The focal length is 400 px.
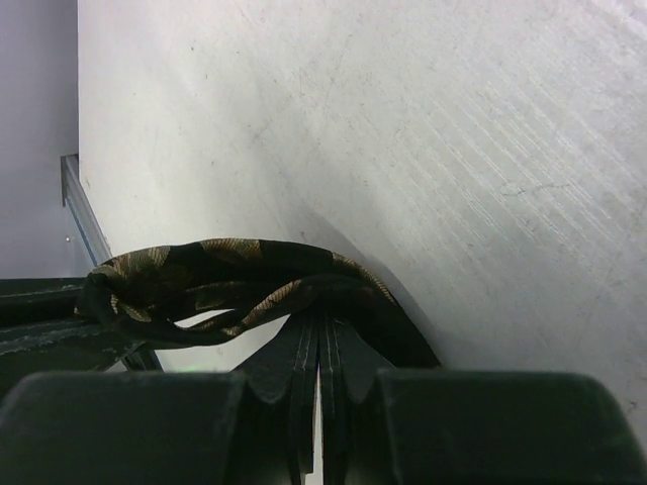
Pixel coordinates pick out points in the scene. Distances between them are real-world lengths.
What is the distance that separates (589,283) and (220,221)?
0.170m

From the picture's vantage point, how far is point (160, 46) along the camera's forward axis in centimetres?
21.8

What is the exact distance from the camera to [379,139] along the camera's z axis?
12.2cm

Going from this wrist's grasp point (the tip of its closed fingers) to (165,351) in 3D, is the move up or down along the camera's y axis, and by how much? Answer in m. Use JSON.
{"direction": "down", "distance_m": 0.079}

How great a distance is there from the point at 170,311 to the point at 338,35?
0.100 metres

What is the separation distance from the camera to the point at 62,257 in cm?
60.9

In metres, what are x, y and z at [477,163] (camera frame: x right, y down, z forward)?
(0.040, -0.020, 0.101)

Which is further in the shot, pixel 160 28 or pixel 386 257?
pixel 160 28

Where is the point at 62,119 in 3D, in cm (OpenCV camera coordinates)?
(-28.0, -13.1, 42.5)

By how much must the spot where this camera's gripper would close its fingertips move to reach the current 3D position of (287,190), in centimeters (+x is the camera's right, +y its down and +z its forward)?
(-1.1, -3.9, 1.3)

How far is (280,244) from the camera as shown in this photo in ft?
0.427

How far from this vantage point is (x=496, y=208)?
100 mm

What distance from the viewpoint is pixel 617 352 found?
0.285ft

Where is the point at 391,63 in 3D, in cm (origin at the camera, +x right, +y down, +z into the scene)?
(2.0, -5.0, 11.2)

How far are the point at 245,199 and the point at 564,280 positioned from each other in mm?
137

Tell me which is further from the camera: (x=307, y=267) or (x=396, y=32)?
(x=307, y=267)

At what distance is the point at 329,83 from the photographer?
0.433ft

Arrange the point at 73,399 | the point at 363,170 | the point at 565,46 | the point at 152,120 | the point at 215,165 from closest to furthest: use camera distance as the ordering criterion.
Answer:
the point at 73,399 < the point at 565,46 < the point at 363,170 < the point at 215,165 < the point at 152,120

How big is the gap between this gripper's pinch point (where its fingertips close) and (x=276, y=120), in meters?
0.069

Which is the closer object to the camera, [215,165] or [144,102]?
[215,165]

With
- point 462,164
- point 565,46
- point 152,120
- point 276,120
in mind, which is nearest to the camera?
point 565,46

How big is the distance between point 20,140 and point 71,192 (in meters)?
0.076

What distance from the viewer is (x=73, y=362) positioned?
10.7 cm

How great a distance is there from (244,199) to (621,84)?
0.486 feet

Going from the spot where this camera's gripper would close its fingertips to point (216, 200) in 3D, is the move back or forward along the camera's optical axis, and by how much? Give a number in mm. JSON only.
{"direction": "forward", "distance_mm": 61}

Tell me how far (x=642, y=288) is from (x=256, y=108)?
141 mm

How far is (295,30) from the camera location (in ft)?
0.450
